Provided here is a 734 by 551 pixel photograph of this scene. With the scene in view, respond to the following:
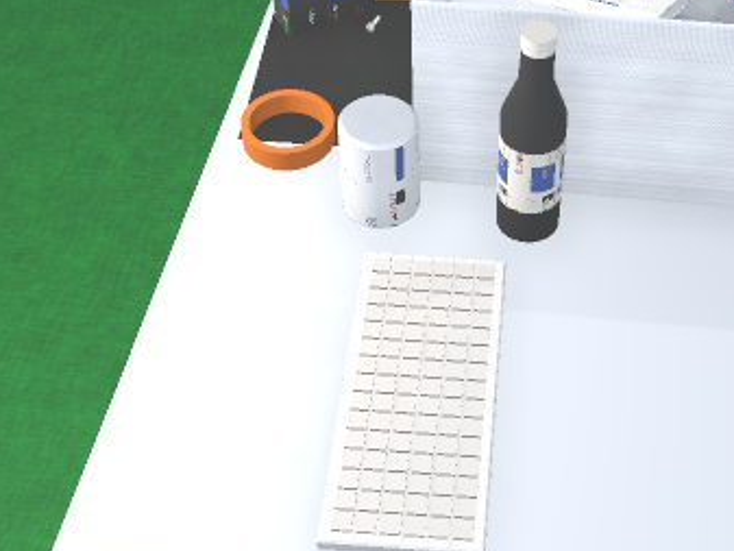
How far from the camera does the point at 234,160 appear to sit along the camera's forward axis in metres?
1.433

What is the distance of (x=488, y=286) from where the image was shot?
129.1cm

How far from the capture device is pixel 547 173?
1.280 m

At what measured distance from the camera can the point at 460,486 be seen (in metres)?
1.157

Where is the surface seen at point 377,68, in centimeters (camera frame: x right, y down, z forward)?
(1.1, -21.9, 151.5)

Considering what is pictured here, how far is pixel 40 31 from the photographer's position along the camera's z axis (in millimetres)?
2876

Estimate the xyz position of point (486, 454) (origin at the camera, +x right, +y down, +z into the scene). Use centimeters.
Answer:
(9.8, 14.5, 117.9)

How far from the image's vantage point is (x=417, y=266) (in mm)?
1310

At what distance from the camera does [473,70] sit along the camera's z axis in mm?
1287

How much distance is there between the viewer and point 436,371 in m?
1.232

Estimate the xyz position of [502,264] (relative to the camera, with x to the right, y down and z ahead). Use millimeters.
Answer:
(123, -10, 1312)

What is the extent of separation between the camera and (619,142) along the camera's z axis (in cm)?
132.6
